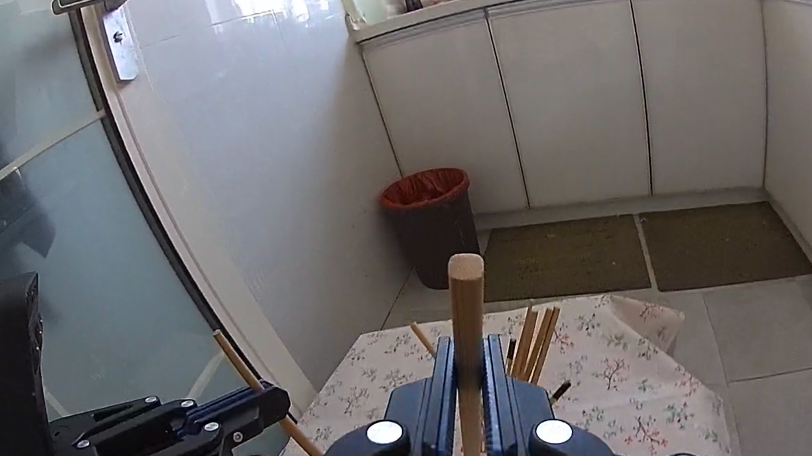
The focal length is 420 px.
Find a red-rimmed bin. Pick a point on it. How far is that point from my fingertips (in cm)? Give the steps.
Where the fingertips would meet: pixel (472, 364), depth ≈ 12.9 cm
Red-rimmed bin: pixel (428, 211), depth ≈ 111.3 cm
Forward = object depth − fingertip depth = 111.3 − 12.9 = 98.4 cm
Right of the fingertips ≈ -10.7 cm
Down from the fingertips ≈ -13.5 cm
Distance = √(forward² + right² + down²) = √(98.4² + (-10.7)² + (-13.5)²) = 99.9 cm
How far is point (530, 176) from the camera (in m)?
1.315
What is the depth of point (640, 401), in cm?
50.8
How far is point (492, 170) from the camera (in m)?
1.328
